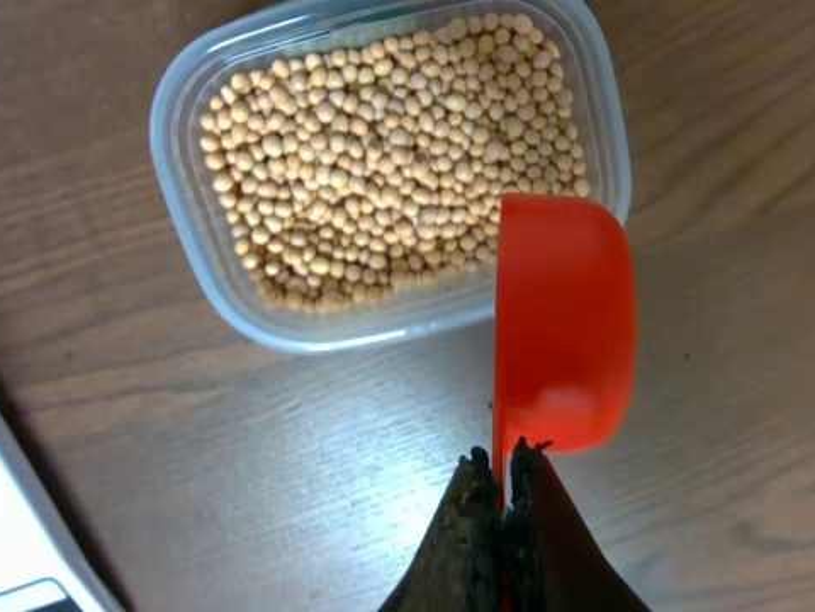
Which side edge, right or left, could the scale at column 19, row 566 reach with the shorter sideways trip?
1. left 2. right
1
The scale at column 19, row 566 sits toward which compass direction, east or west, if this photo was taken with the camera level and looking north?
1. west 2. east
1
